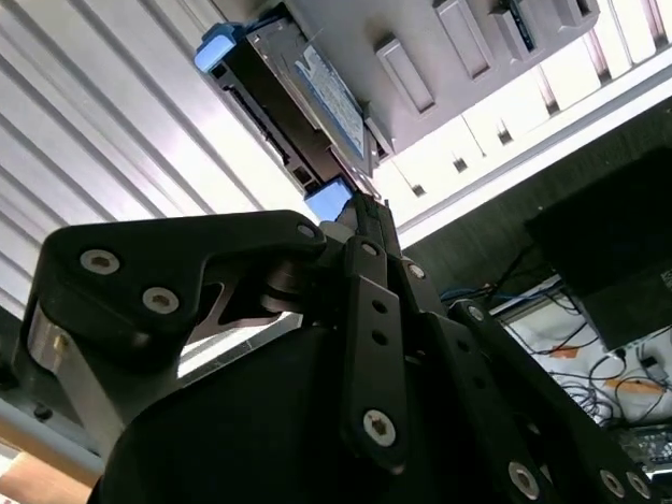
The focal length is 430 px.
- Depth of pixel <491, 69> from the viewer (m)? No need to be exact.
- 0.29 m
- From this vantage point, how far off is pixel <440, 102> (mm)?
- 312 mm
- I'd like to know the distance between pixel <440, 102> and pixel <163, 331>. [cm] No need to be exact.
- 29 cm
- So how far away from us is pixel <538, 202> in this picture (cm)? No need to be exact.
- 125 cm
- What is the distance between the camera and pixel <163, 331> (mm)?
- 71 mm
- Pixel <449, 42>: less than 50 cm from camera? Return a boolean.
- true
